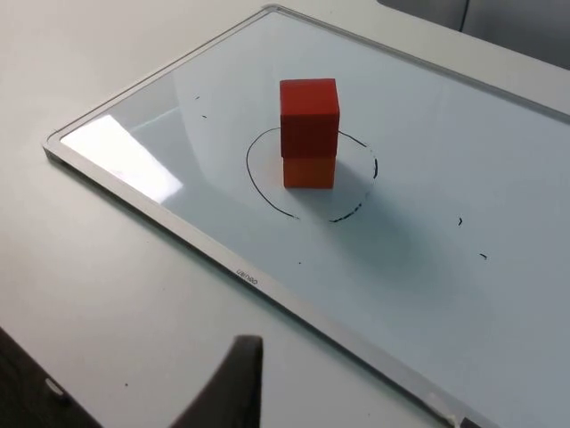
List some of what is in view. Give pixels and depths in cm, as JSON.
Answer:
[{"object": "hand-drawn black circle", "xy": [268, 187], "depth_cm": 53.3}, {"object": "whiteboard", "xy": [161, 178], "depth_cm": 54.5}, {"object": "orange cube", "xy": [309, 172], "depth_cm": 51.0}, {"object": "red cube", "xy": [309, 117], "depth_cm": 45.1}]

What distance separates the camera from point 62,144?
582mm

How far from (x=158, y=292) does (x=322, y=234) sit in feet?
0.504

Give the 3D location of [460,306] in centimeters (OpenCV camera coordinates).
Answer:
(14.3, 6.2, 44.4)

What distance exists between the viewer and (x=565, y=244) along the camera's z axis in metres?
0.487

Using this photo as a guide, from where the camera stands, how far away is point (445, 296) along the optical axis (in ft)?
1.477

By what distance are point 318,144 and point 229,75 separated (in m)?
0.242

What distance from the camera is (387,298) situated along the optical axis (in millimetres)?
449

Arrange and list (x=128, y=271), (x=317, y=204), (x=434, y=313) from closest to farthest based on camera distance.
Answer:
1. (x=434, y=313)
2. (x=128, y=271)
3. (x=317, y=204)

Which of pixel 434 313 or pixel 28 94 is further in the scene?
pixel 28 94

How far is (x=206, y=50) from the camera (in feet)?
2.318

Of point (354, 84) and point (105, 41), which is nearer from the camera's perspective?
point (354, 84)

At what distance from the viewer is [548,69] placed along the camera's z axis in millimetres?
684

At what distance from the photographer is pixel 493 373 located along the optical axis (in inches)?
16.00

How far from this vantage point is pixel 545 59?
2.488ft

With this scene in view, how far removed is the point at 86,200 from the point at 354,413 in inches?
12.79

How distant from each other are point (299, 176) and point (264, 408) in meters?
0.219

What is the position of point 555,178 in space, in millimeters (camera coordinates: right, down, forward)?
(269, -51, 544)
